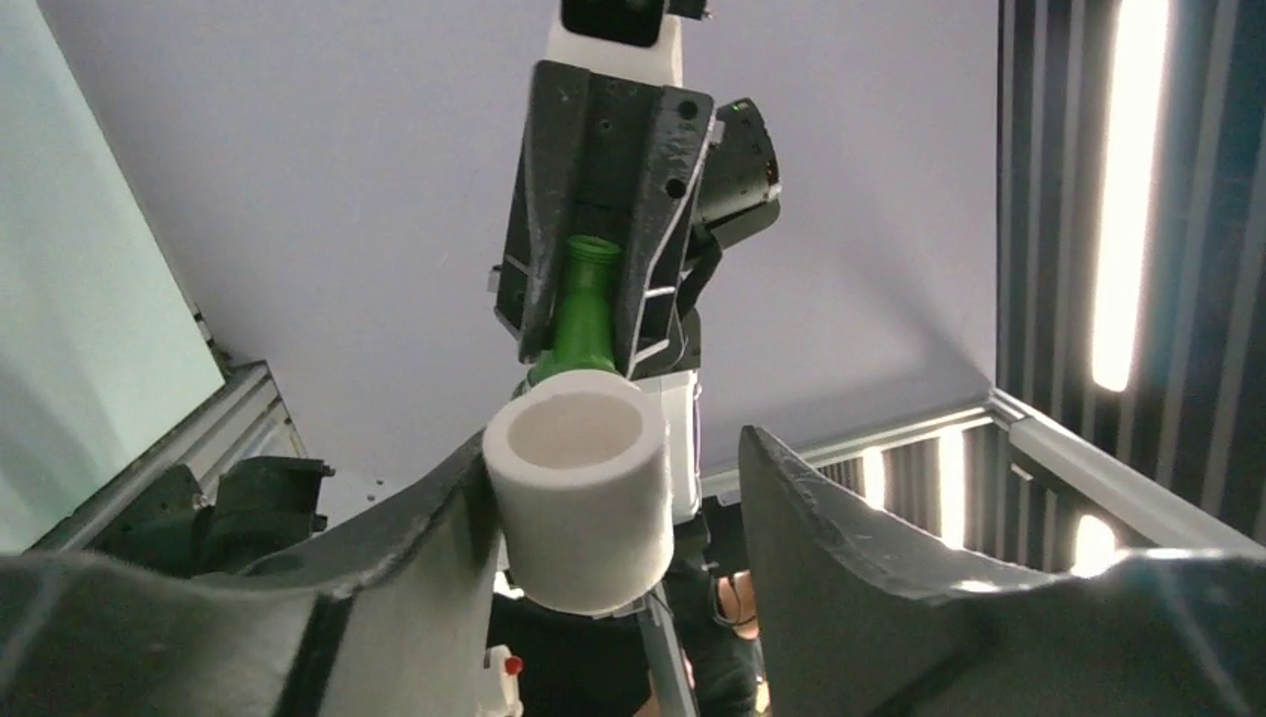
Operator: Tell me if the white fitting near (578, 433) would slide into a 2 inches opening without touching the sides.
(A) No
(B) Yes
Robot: B
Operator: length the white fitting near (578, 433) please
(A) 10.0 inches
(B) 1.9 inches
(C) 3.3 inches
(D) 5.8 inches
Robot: B
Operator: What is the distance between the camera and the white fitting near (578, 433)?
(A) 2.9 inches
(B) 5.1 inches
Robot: B
